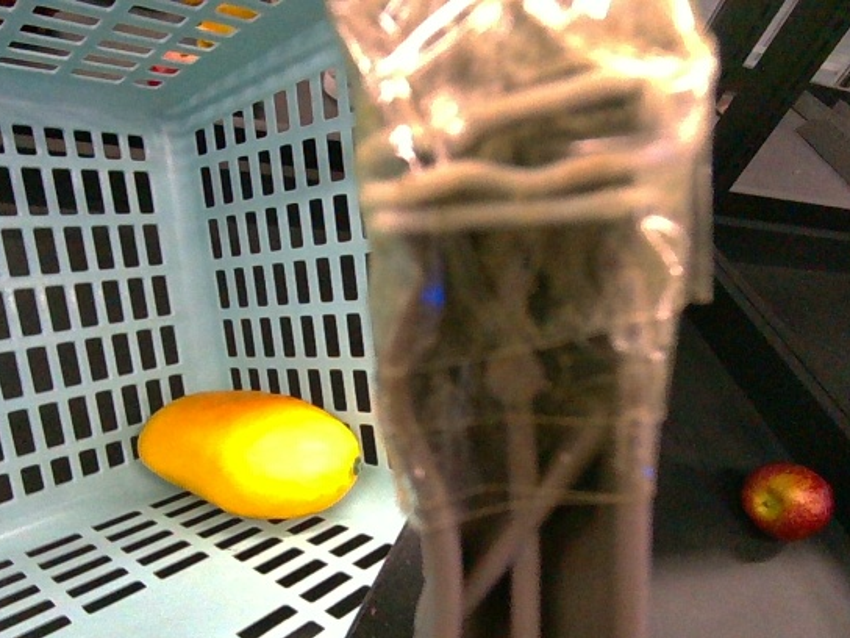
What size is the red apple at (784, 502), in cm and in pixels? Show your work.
Real size ≈ 8.6 cm
Edges: (759, 528), (814, 473)
Size in pixels = √((814 - 759)² + (528 - 473)²) = 78 px
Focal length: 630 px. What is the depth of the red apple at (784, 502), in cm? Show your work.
Depth = focal length × real size / size in pixels = 630 × 8.6 / 78 = 69.5 cm
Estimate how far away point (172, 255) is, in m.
0.337
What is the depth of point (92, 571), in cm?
27.2
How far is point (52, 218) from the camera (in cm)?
29.8
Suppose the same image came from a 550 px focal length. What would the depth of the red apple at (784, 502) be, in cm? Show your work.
Depth = focal length × real size / size in pixels = 550 × 8.6 / 78 = 60.6 cm
